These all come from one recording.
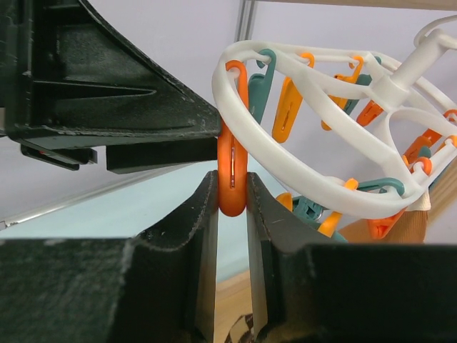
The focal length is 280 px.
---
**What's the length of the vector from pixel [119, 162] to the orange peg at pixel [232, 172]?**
approx. 6.4 cm

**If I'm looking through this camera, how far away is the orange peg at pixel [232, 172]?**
approx. 14.7 cm

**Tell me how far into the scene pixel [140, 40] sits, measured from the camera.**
approx. 54.4 cm

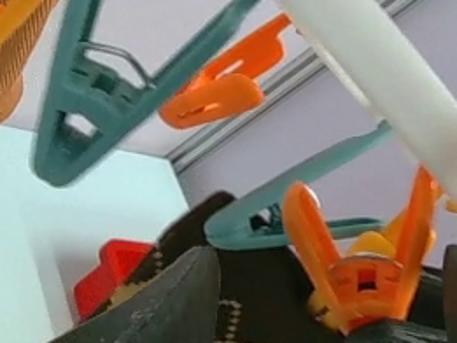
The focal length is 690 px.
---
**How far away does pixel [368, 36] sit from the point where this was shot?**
approx. 13.4 cm

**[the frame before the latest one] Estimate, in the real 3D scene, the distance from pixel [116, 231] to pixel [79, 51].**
approx. 57.7 cm

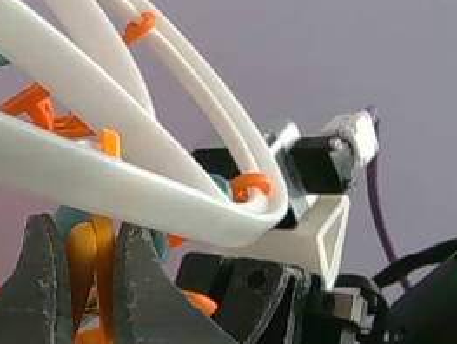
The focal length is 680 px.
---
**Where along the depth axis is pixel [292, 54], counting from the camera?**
approx. 72.2 cm

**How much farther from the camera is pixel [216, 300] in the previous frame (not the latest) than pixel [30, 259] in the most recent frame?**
4.2 cm

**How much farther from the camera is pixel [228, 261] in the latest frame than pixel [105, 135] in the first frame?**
15.0 cm

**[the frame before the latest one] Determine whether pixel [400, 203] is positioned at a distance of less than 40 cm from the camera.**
no

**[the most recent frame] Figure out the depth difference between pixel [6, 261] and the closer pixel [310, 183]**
approx. 52.9 cm

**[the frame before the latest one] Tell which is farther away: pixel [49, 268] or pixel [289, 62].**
pixel [289, 62]

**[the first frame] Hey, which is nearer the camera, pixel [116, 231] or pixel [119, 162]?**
pixel [119, 162]

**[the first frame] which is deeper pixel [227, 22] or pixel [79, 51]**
pixel [227, 22]

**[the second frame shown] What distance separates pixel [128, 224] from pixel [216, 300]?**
approx. 76.5 cm

